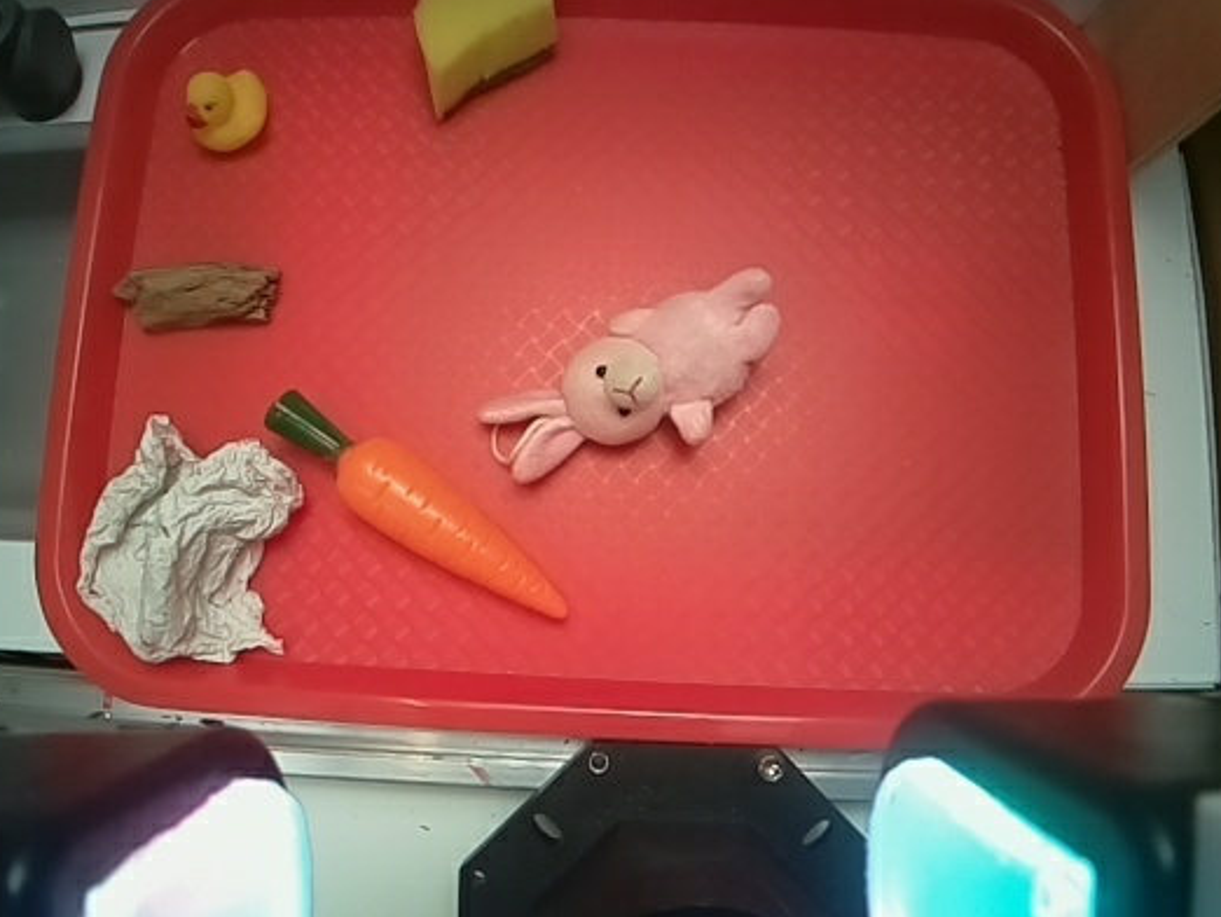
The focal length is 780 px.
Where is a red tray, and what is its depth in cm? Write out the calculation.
Location: (906, 581)
Edge pixels: (63, 326), (1138, 369)
Size in pixels = sqrt((1138 - 63)**2 + (369 - 326)**2) = 1076 px
Physical size ~ 42.8 cm
Depth = focal length * physical size / size in pixels = 780 * 42.8 / 1076 = 31.0 cm
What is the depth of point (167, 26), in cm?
31.8
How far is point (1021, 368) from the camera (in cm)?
30.1
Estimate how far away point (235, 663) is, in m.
0.294
